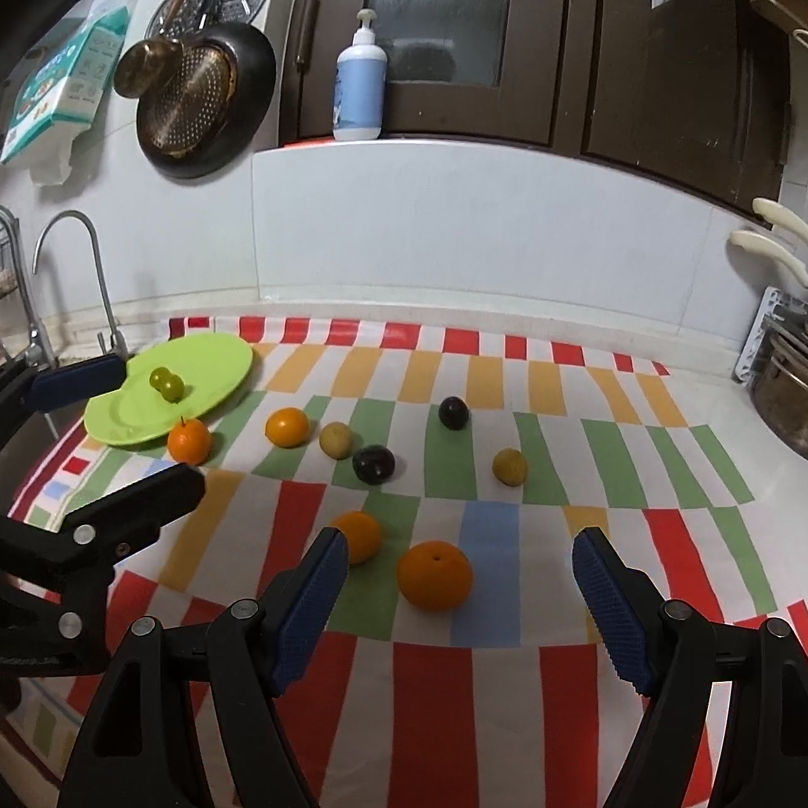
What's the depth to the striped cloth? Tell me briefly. Looks like 16.0 cm.
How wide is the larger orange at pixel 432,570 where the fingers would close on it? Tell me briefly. Around 4.0 cm, I'd say.
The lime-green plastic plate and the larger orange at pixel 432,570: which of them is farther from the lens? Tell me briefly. The lime-green plastic plate is more distant.
